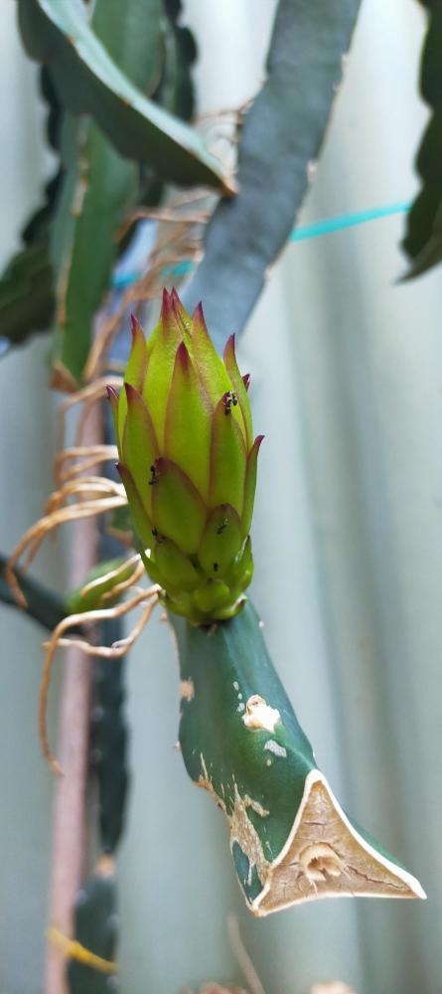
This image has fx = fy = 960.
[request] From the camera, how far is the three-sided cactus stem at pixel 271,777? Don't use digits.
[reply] Nine inches.
